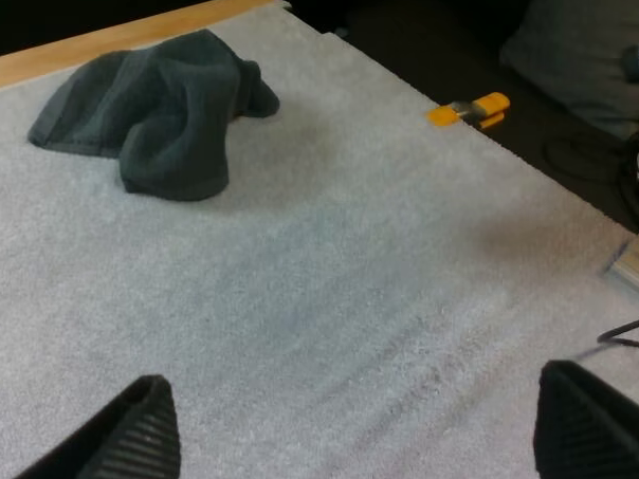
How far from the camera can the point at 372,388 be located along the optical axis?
480mm

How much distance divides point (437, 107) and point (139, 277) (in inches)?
16.42

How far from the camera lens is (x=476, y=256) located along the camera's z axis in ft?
1.964

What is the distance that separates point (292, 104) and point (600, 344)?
39.3 cm

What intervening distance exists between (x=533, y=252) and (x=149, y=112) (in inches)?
15.09

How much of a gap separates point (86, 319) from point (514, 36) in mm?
1017

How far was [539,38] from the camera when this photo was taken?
118.6 centimetres

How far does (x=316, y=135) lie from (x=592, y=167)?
0.676 m

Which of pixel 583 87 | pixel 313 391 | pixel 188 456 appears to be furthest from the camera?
pixel 583 87

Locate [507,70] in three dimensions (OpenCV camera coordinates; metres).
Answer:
(0.372, -0.335, 1.289)

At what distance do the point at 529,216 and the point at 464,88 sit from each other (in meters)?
0.592

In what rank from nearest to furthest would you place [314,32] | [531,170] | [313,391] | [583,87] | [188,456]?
[188,456] < [313,391] < [531,170] < [314,32] < [583,87]

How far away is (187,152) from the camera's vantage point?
0.558 metres

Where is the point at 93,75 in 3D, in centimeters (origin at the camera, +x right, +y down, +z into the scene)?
(-21.4, -15.6, 62.5)

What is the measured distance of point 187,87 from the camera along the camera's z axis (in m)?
0.578

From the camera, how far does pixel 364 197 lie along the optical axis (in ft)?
2.057

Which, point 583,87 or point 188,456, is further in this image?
point 583,87

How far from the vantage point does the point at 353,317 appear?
0.523 meters

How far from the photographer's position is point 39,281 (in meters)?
0.492

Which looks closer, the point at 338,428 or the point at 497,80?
the point at 338,428

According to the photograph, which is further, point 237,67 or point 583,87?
point 583,87

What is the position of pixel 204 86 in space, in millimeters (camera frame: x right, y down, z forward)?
(-101, -135, 573)

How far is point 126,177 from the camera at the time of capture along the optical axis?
56.3cm
